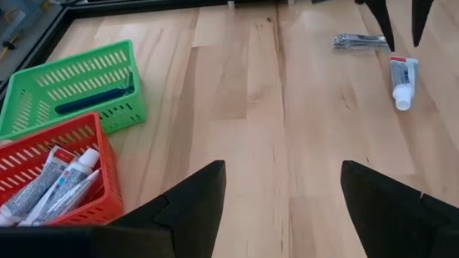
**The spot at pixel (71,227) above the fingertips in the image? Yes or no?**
No.

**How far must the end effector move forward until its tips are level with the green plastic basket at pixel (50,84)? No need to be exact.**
10 in.

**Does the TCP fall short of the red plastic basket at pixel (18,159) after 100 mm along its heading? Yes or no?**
Yes.

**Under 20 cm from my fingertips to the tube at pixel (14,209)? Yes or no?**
No.

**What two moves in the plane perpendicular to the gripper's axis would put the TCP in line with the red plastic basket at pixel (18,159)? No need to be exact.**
Left 11 in, down 3 in.

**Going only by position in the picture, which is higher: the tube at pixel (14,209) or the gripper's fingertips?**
The gripper's fingertips.

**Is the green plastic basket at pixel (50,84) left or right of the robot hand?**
Left.

